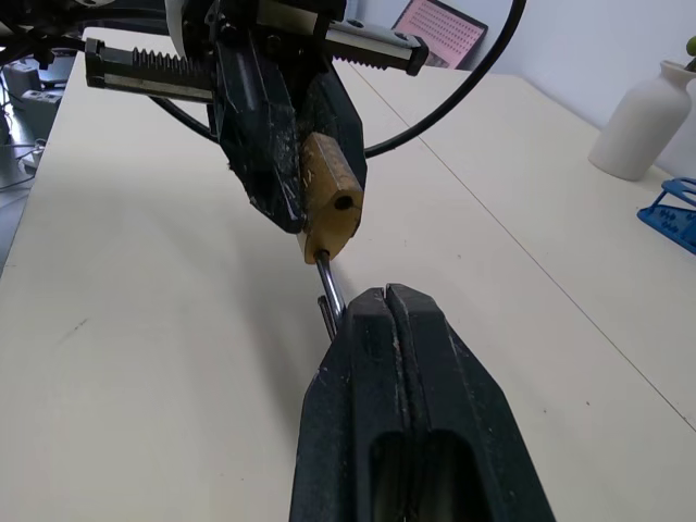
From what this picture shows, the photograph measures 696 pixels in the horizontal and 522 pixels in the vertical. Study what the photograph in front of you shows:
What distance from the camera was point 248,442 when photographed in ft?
0.670

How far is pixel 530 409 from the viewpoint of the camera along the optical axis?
250 mm

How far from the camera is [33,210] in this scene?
29.5 cm

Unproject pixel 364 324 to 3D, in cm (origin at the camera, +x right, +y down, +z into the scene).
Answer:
(0.4, 1.1, 7.3)

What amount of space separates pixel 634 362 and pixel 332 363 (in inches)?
12.41

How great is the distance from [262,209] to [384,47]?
84 millimetres

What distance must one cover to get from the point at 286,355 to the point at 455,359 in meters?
0.190

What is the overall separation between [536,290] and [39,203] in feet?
1.230

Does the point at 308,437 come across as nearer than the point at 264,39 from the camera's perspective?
Yes

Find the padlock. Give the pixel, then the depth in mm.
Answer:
(330, 196), 101 mm

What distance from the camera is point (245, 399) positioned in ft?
0.723

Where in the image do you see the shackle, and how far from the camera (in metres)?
[325, 285], 0.117 metres

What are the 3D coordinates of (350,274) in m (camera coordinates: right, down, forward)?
(0.006, 0.010, 0.302)

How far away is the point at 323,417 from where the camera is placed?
6.3 centimetres

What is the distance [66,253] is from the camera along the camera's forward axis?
0.891ft

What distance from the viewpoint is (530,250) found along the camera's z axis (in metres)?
0.373

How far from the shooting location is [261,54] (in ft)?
0.419

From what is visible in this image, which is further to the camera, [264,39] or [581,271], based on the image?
[581,271]
